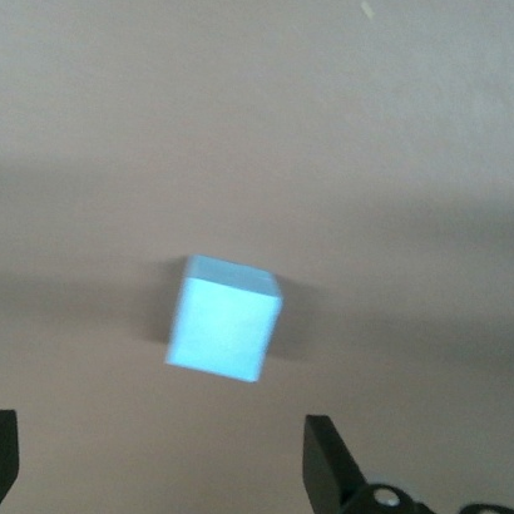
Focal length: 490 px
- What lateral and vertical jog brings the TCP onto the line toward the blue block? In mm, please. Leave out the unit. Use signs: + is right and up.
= 32, 22
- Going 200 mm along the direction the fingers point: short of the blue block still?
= Nope.
